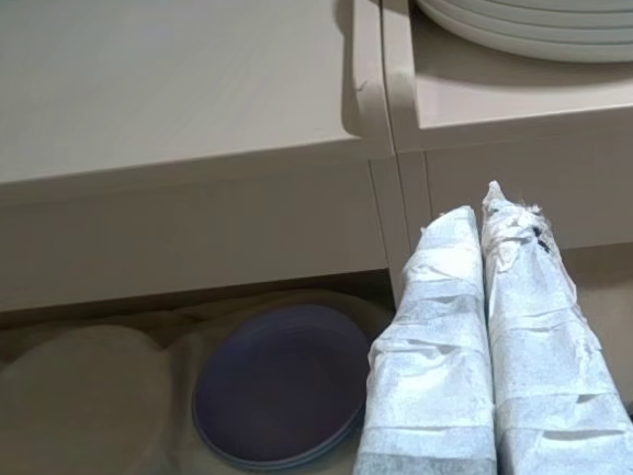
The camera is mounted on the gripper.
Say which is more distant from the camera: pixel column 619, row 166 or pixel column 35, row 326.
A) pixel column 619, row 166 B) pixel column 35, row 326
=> B) pixel column 35, row 326
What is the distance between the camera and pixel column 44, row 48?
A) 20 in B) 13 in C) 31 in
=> A) 20 in
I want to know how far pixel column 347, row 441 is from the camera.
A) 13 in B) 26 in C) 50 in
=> B) 26 in
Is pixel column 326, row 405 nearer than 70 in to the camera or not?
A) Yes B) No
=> A) Yes
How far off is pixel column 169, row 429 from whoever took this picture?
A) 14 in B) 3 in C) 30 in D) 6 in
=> C) 30 in
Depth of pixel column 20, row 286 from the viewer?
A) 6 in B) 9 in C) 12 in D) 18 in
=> D) 18 in
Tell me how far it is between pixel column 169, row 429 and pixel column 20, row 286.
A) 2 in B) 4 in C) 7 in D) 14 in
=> D) 14 in
